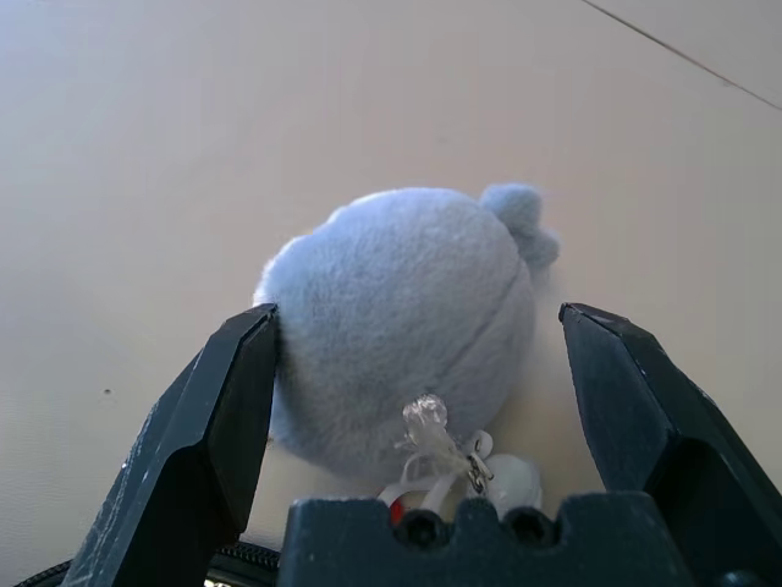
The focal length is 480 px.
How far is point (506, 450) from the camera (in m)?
0.146
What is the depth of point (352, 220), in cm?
12.3
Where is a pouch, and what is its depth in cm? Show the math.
Location: (403, 325)
Edge pixels: (282, 352), (533, 318)
Size in pixels = sqrt((533 - 282)**2 + (352 - 318)**2) = 253 px
Real size ~ 6.4 cm
Depth = focal length * real size / size in pixels = 480 * 6.4 / 253 = 12.1 cm
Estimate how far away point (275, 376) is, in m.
0.115
